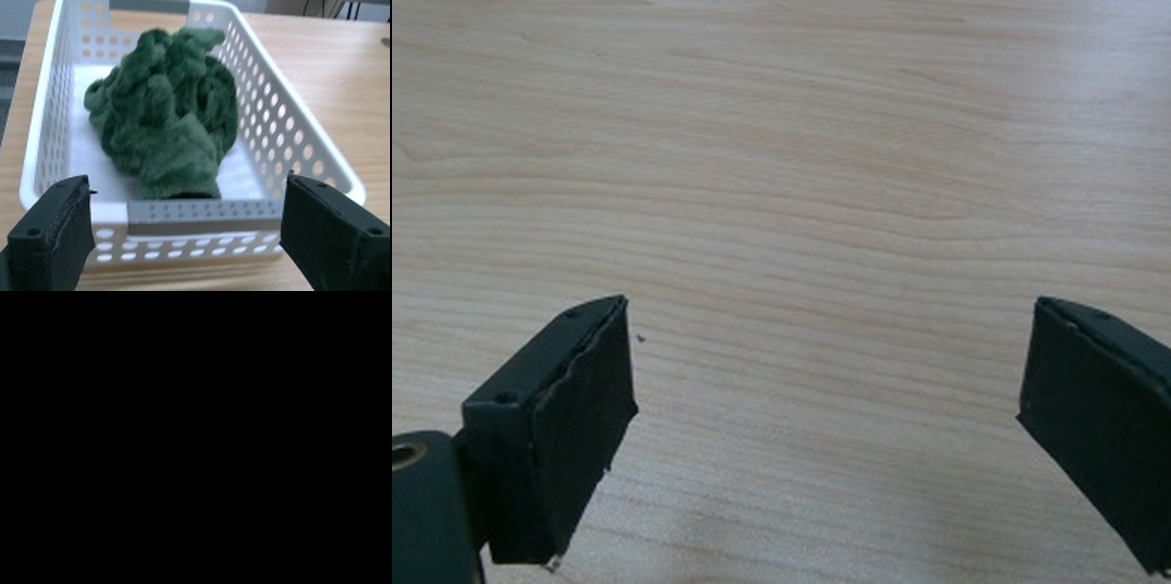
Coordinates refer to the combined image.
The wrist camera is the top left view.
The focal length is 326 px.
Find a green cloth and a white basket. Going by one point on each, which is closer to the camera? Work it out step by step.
Green cloth: pixel (166, 112), depth ≈ 19.9 cm
White basket: pixel (189, 217), depth ≈ 14.5 cm
Depths: 14.5 < 19.9
Answer: white basket
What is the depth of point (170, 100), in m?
0.20
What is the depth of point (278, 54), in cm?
43.2
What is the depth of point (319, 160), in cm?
19.6
